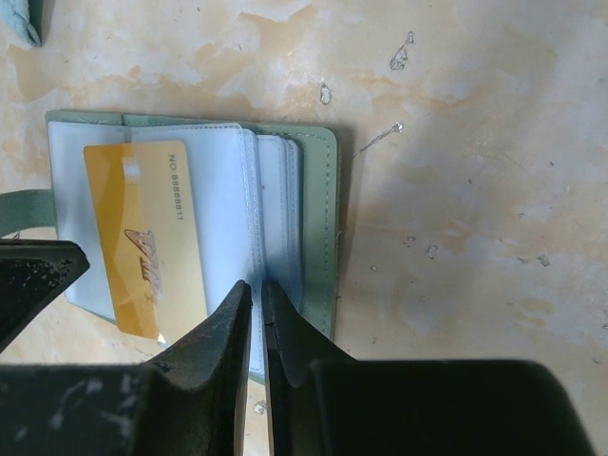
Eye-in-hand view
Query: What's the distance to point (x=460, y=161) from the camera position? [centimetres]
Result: Somewhere near 11.8cm.
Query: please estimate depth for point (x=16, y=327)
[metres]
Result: Estimated at 0.157m.
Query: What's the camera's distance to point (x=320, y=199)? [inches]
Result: Close to 5.2in.
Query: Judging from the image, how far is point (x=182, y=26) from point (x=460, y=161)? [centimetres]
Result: Around 11.0cm, point to point.
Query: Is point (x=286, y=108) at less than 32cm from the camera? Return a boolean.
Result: true
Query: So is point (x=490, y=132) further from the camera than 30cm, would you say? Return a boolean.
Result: false
